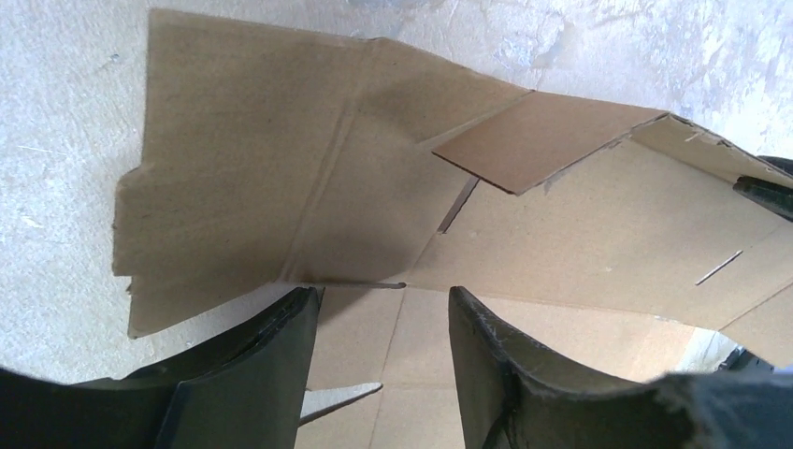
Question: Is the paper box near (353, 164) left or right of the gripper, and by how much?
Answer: 0.008 m left

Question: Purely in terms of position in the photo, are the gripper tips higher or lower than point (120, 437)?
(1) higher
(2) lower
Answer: (1) higher

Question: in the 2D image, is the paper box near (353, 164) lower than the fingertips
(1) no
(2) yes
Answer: (1) no

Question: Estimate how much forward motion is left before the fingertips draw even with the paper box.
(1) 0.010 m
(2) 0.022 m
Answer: (2) 0.022 m

